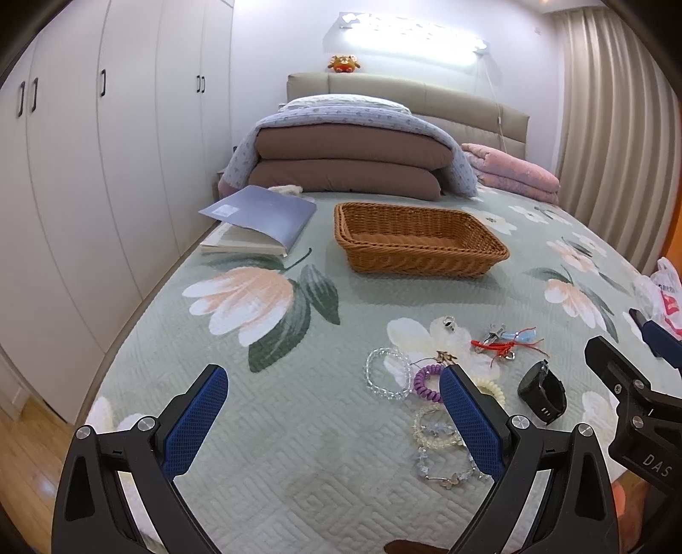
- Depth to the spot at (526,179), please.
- That's 1132 mm.
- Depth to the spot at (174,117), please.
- That's 1003 mm.
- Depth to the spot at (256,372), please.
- That's 253 mm.
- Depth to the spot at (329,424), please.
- That's 213 mm.
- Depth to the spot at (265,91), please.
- That's 1553 mm.
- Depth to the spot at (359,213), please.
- That's 497 mm.
